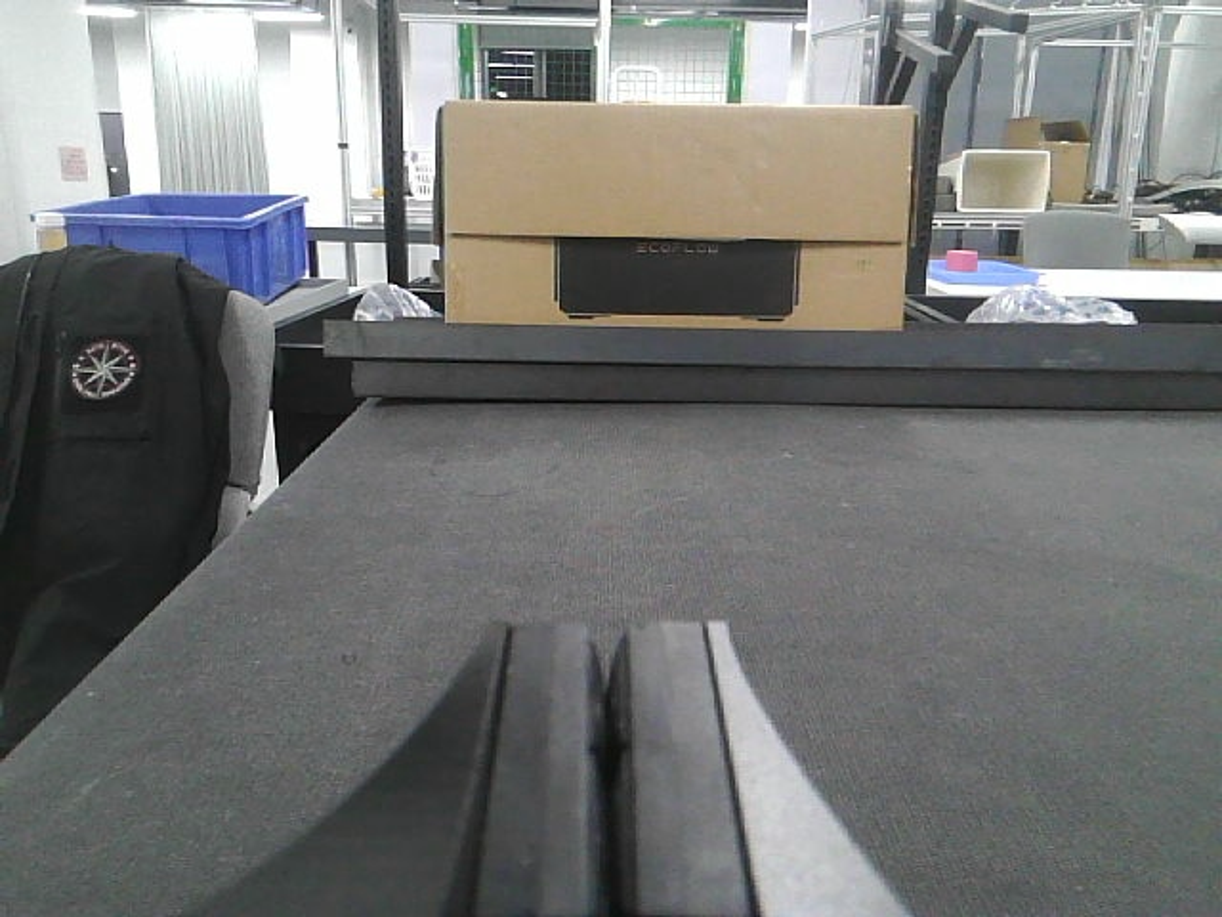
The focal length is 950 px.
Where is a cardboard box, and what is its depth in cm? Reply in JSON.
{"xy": [596, 214], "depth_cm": 95.0}
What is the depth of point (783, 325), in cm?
97.5
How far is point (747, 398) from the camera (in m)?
0.93
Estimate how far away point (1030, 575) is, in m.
0.57
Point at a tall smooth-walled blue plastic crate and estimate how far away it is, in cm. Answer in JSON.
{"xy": [214, 234], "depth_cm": 143.3}
